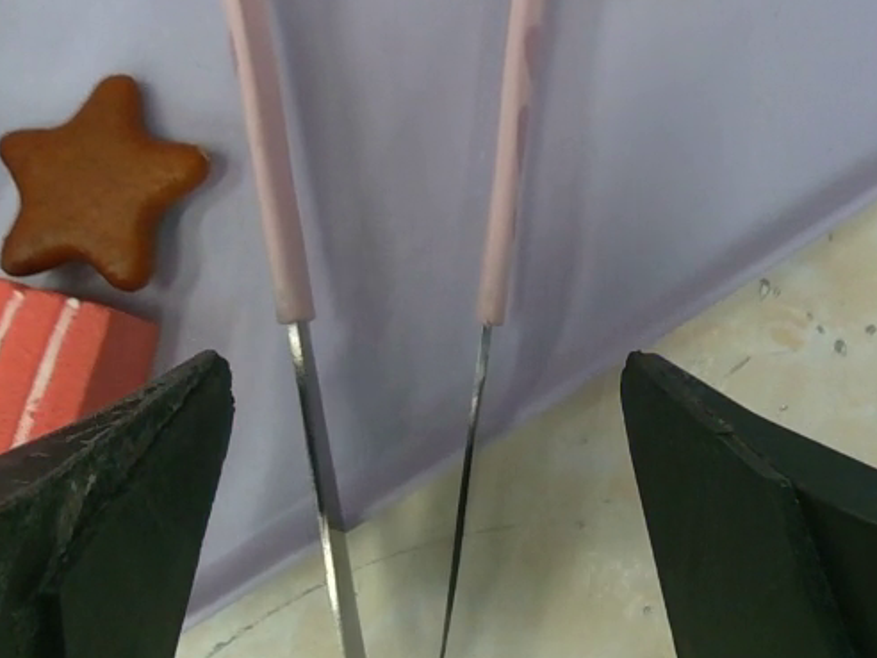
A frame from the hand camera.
Along the camera's viewing axis, the lilac tray near (x=779, y=66) is 172 mm out.
Measured sideways from the fingers, the position of the lilac tray near (x=779, y=66) is 78 mm to the right.
The gap from the gripper tips to the brown star near (x=102, y=175) is around 85 mm.
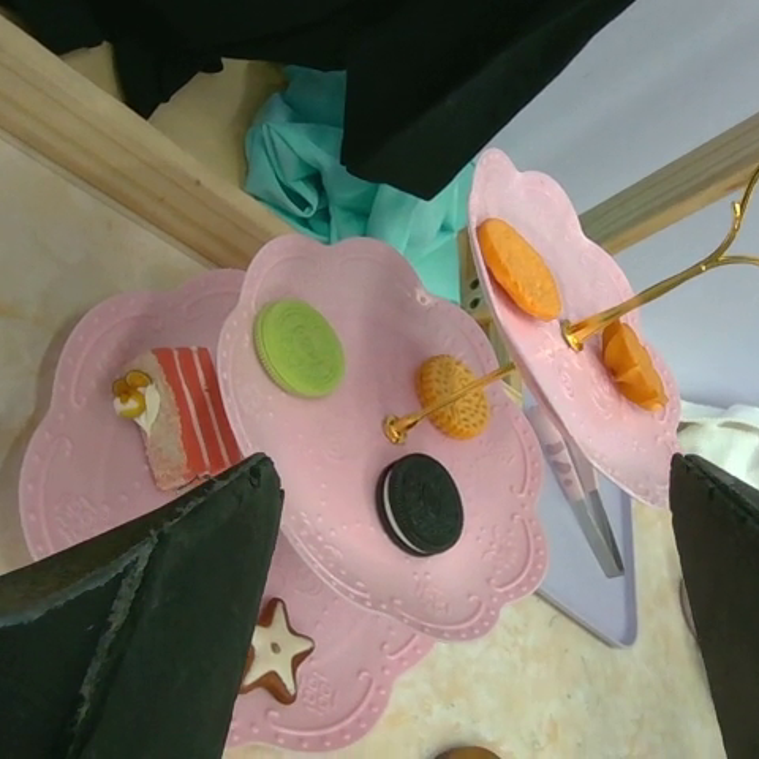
Along the camera's viewing axis, the black round near (x=418, y=489) is 304 mm out.
Measured sideways from the fingers, the position of the orange sweet near (x=519, y=269) is 16 mm to the right.
The gap from the gripper tips to the green round near (x=301, y=354) is around 161 mm.
